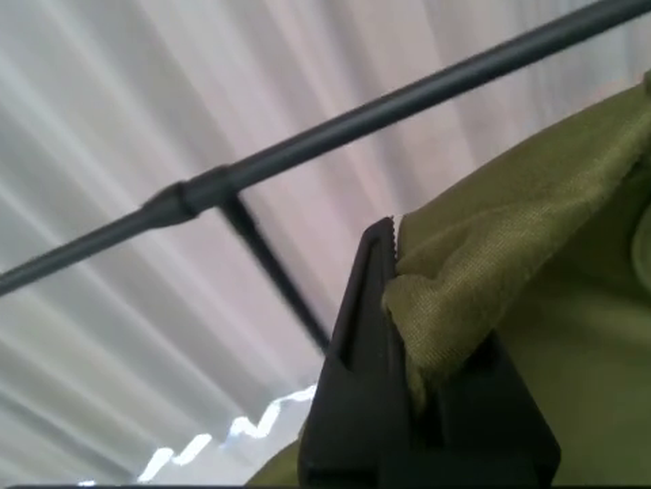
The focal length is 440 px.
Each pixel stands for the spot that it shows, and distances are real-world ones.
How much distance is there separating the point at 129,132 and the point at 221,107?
0.656 ft

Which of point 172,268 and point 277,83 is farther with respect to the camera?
point 172,268

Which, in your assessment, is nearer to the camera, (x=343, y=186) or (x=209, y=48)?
(x=209, y=48)

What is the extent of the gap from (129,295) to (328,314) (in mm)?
554

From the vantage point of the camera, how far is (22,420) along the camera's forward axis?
142.3cm

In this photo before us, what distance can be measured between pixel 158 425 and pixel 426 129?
130.9 cm

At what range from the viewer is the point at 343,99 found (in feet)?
3.105

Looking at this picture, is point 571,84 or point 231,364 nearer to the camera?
point 571,84

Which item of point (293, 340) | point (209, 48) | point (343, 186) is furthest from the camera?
point (293, 340)

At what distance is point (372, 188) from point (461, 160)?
0.768 ft

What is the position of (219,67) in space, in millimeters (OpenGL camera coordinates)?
(-209, 352, -889)

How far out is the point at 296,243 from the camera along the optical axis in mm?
1236

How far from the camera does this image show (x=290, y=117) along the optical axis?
97.5 cm

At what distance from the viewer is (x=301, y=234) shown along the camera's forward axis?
1.215 m

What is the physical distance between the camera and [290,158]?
39.5 cm

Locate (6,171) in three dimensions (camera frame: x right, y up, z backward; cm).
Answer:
(-68.1, 15.6, -99.1)

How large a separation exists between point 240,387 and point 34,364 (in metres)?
0.598

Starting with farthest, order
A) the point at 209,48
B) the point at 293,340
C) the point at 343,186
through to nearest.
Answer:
1. the point at 293,340
2. the point at 343,186
3. the point at 209,48

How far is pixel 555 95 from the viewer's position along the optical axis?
959 millimetres

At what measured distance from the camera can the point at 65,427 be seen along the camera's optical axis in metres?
1.476

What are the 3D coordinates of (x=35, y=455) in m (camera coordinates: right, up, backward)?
(-0.972, -0.713, -1.548)

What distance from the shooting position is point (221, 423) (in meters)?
1.569

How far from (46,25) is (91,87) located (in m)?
0.119
